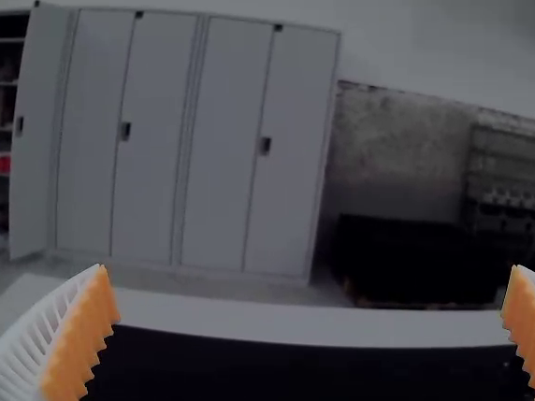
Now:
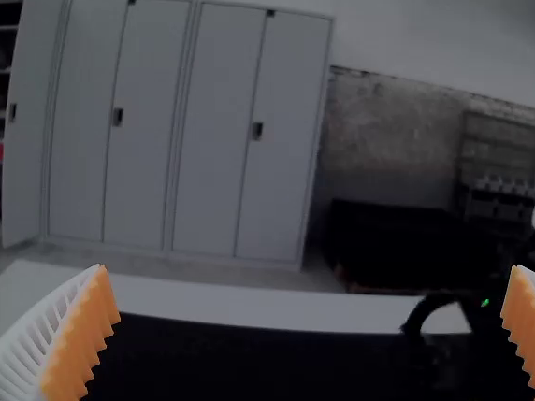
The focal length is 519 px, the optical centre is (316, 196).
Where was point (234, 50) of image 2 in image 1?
[242, 65]
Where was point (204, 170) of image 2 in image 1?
[212, 185]
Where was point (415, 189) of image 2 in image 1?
[423, 203]
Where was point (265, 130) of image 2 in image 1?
[273, 145]
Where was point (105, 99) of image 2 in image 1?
[112, 113]
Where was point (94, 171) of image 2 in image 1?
[102, 185]
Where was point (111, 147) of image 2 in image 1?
[119, 161]
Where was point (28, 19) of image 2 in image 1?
[35, 31]
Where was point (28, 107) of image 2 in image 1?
[35, 120]
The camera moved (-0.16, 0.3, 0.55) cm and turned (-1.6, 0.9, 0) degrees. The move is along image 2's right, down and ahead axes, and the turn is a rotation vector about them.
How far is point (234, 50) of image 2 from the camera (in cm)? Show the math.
Match in image 1: (242, 65)
Lens distortion: too large to triangulate
Estimated depth ~ 317.3 cm
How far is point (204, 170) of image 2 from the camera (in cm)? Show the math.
Match in image 1: (212, 185)
Lens distortion: small
Without the rotation = (212, 185) rotated by (1.6, -0.9, 0) degrees = (203, 170)
Disparity in x = 203 - 204 = -1 px, too small to triangulate
Estimated depth ~ 326.9 cm
